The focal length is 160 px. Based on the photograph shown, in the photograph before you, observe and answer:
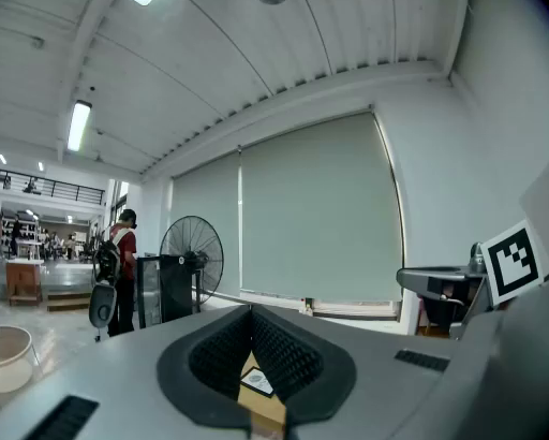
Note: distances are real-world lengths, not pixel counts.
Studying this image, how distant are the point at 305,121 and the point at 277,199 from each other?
3.695 feet

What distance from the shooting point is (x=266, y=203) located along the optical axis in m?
2.204

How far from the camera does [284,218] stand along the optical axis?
6.787 feet

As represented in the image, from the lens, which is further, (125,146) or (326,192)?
(125,146)

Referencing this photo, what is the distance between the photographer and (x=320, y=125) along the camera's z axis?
6.669 feet

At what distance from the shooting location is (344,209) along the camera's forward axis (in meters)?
1.797

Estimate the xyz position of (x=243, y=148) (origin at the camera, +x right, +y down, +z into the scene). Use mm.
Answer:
(-477, -1167, 2503)

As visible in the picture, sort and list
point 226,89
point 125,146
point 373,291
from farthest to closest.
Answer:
1. point 125,146
2. point 226,89
3. point 373,291

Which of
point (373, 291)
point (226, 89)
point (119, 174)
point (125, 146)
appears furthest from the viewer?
point (119, 174)

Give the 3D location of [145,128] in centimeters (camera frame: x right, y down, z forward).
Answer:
(-216.1, -161.7, 207.2)

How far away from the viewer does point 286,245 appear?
2.011m

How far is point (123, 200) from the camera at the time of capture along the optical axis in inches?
176.82

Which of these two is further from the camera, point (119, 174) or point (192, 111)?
point (119, 174)

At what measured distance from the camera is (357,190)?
69.44 inches

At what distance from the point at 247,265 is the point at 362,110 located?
259.1cm

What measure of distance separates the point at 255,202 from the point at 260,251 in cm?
69.0

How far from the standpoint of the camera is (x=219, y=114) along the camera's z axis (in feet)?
7.230

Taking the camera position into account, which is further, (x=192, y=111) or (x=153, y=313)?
(x=192, y=111)

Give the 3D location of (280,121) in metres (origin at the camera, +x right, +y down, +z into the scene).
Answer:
(0.110, -1.380, 2.119)

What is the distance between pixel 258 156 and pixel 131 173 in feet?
11.779

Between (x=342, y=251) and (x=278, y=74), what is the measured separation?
2253 millimetres

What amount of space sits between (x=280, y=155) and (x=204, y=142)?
4.508ft

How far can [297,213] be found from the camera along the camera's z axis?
2.013 m
